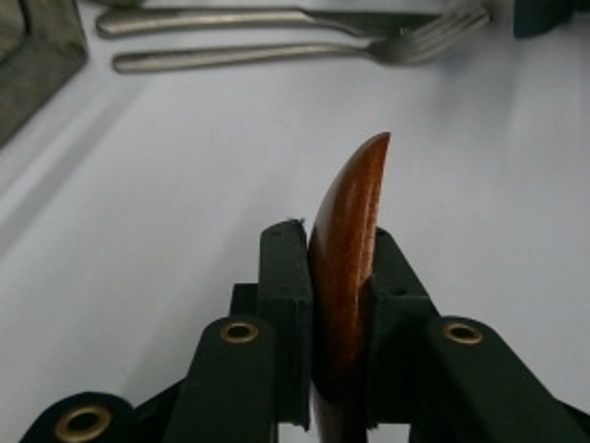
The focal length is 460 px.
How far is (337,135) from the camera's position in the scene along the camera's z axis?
218 millimetres

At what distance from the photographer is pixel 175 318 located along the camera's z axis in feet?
0.519

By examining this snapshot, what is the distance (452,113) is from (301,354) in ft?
0.640

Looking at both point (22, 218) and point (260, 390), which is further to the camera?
point (22, 218)

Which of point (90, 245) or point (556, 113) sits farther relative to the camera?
point (556, 113)

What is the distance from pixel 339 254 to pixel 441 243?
4.77 inches

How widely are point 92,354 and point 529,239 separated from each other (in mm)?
179

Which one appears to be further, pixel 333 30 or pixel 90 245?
pixel 333 30

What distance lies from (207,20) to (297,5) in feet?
0.184

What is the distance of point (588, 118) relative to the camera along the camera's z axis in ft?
0.828

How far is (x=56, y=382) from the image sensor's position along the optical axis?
0.141 m

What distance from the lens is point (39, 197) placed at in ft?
0.577

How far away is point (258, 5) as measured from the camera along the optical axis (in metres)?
0.265

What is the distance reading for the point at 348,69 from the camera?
245 mm

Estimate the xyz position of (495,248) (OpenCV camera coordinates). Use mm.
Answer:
(84, 11, 196)

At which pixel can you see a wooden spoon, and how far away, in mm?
[352, 231], 84 mm

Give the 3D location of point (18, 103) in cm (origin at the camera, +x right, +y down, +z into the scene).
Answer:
(-11.2, -4.8, 18.4)

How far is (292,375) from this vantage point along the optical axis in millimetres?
78
